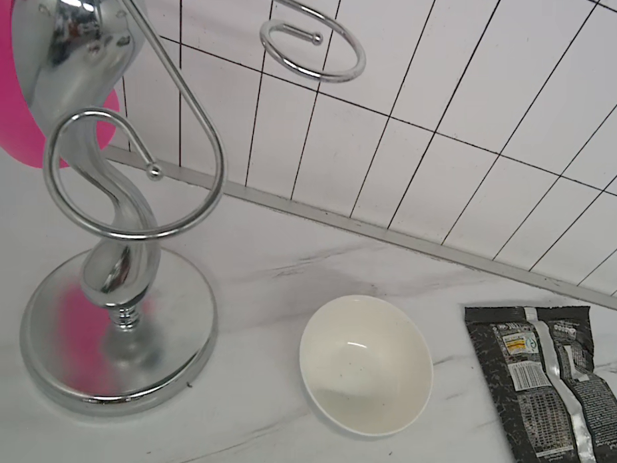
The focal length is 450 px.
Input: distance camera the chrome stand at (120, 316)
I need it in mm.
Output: approx. 357 mm
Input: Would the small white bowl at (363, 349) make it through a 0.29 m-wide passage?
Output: yes
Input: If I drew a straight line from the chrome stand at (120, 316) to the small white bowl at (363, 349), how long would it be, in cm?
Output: approx. 21.0 cm
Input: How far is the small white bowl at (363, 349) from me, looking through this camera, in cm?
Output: approx. 42.5 cm
